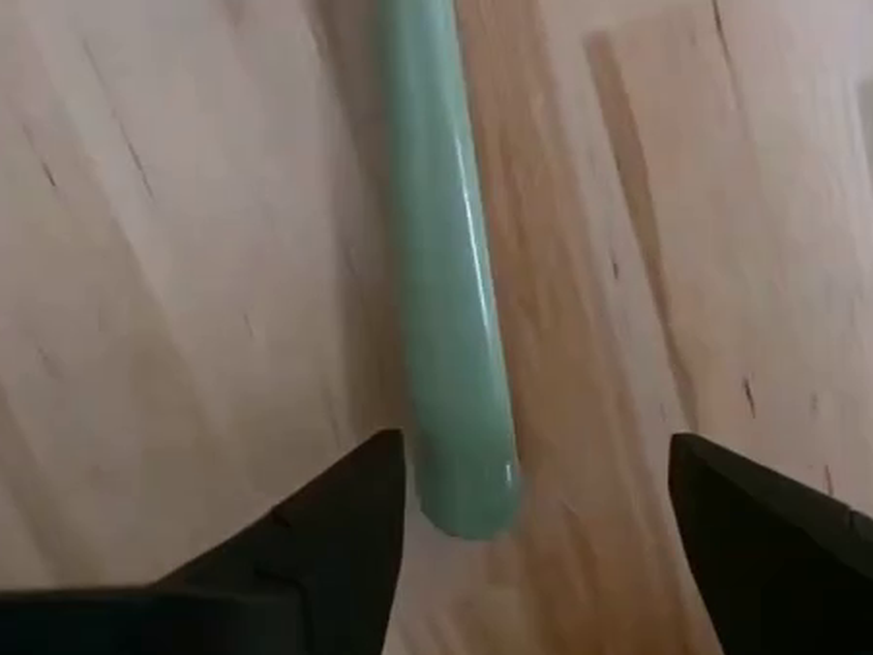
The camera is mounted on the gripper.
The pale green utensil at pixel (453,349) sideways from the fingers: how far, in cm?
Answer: left: 1.8
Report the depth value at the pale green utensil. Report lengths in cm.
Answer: 11.3
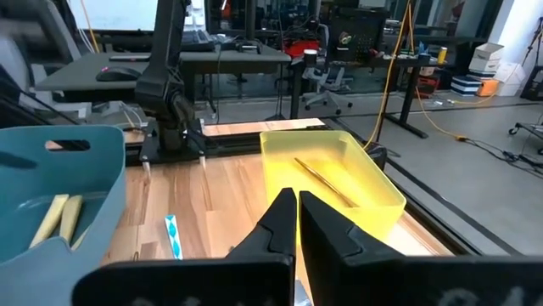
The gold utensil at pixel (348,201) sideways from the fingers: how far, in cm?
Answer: right: 11.1
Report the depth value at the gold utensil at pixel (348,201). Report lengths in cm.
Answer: 46.8
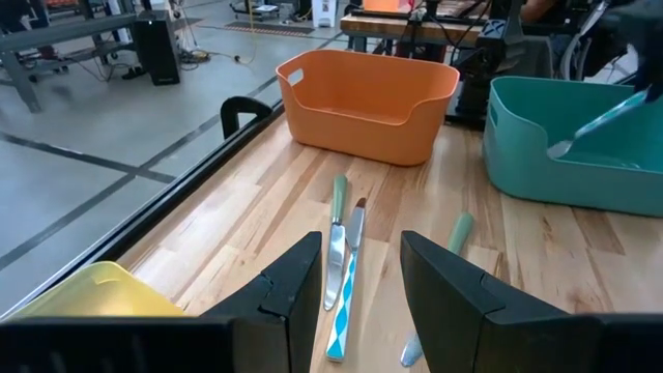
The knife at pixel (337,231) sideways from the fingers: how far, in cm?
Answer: left: 0.7
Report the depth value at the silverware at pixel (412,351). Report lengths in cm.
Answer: 29.0
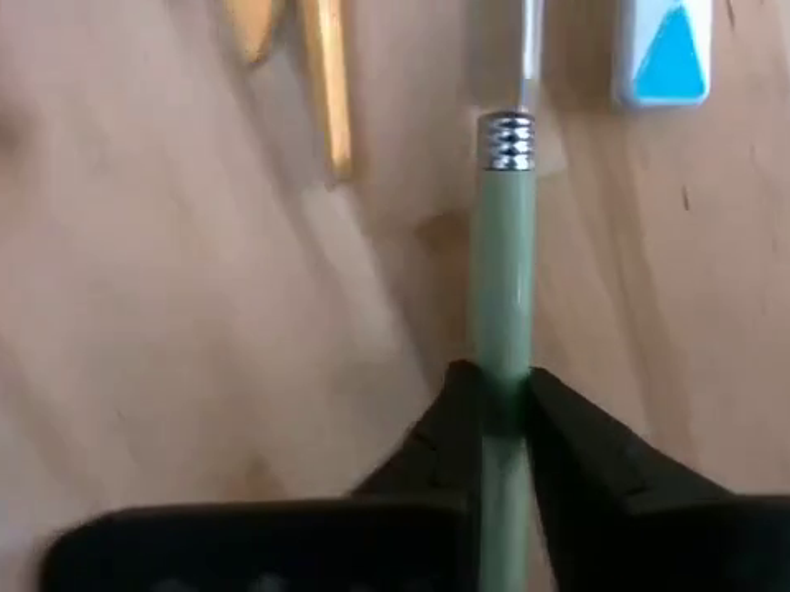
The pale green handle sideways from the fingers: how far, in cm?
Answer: left: 0.3
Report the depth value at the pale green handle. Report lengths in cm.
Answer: 9.4
